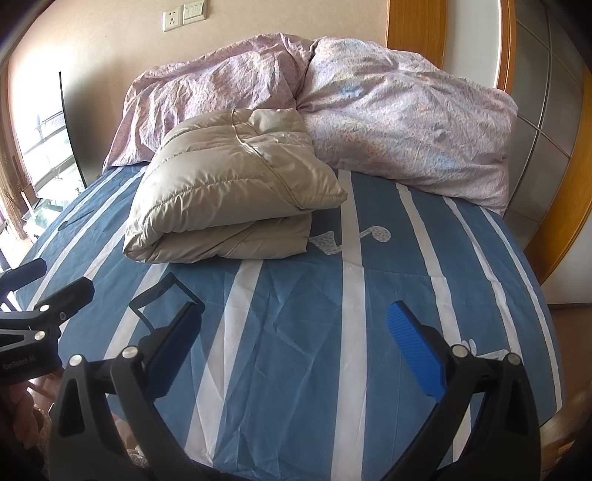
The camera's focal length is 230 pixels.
Q: how far away is pixel <301, 159> from the camera in this shot
(Unit: millimetres) A rough figure will do.
A: 280 mm
Q: How far is pixel <301, 159> located from pixel <433, 113> in millimetres? A rough figure will do.
A: 338 mm
Q: Tell me how far into the scene pixel <164, 270> sits, measured from the camera. (Unit: millimetres) A rough figure will do.
A: 270 mm
Q: nearer the camera? pixel <308, 402> or pixel <433, 113>
A: Pixel <308, 402>
Q: So how far is pixel <165, 246> from pixel <308, 402> in millimetres? A rough figure will do.
A: 236 mm
Q: Give me the range from the camera to pixel <376, 421>. (Unit: millimetres) A rough figure will do.
A: 152 mm
Q: Report the point-to-point distance between pixel <312, 396> and pixel <376, 421>. (Unit: millimetres) A rough figure will do.
A: 69 mm
Q: What depth does the camera see pixel <312, 396> at in millimetres? A rough figure will do.
A: 175 mm
